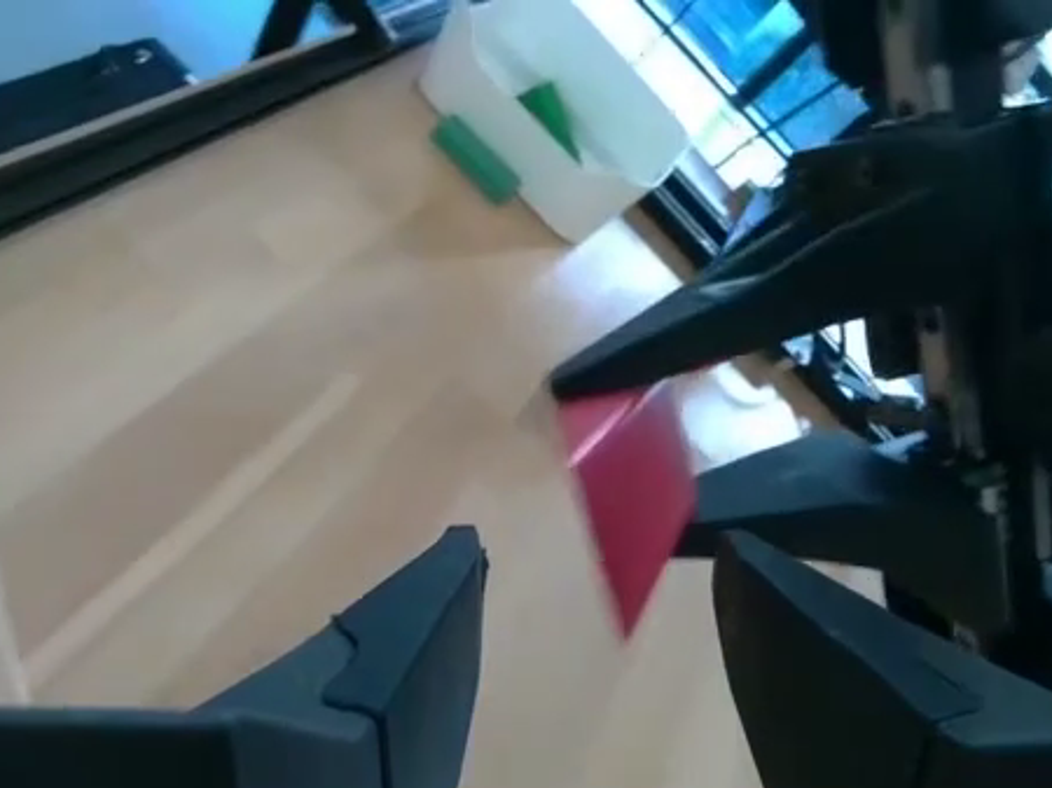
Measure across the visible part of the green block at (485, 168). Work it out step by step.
Physical span ≈ 7.8 cm
Endpoints: (440, 120), (512, 197)
Span in pixels = √((512 − 440)² + (197 − 120)²) = 105 px
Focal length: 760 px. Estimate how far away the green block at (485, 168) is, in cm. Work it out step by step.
Distance from the camera = focal length × physical span / span in pixels = 760 × 7.8 / 105 = 56.5 cm
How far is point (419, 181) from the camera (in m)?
0.545
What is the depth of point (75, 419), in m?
0.329
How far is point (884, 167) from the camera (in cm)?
14.2
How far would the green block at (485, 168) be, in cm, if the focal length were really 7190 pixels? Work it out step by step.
Distance from the camera = focal length × physical span / span in pixels = 7190 × 7.8 / 105 = 534.1 cm
